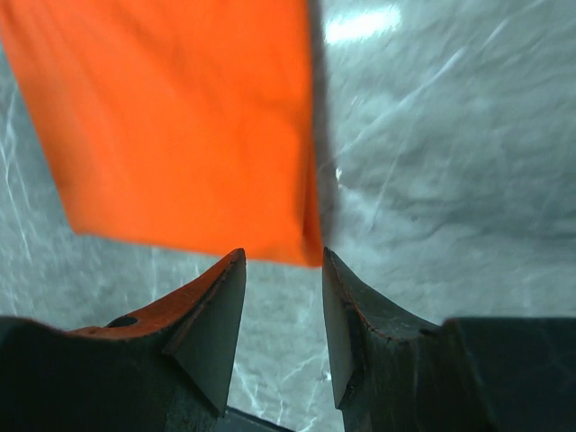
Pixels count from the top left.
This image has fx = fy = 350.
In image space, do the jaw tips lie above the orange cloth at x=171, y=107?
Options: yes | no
no
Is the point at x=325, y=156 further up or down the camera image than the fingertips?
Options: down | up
up
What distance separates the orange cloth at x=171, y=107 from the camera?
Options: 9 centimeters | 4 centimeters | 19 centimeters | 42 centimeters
19 centimeters
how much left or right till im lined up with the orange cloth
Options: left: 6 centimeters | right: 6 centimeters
left: 6 centimeters
